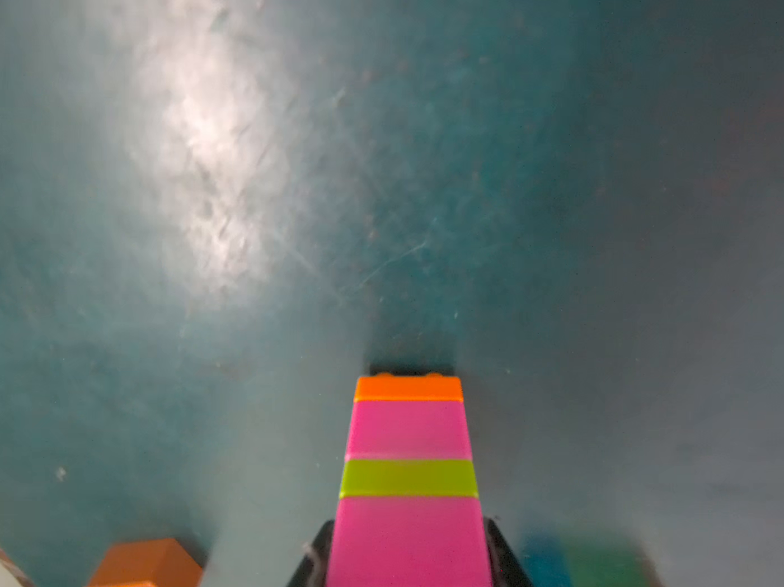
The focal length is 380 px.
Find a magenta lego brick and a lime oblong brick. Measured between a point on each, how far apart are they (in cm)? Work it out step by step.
Magenta lego brick: at (395, 429), depth ≈ 9.9 cm
Lime oblong brick: at (373, 476), depth ≈ 8.8 cm
Offset in the image plane ≈ 0.9 cm
Depth offset = 9.9 − 8.8 = 1.1 cm
Distance = √(offset in the image plane² + depth offset²) = √(0.9² + 1.1²) = 1.4 cm
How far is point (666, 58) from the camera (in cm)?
7.9
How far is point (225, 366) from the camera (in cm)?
12.3
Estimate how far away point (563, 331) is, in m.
0.114
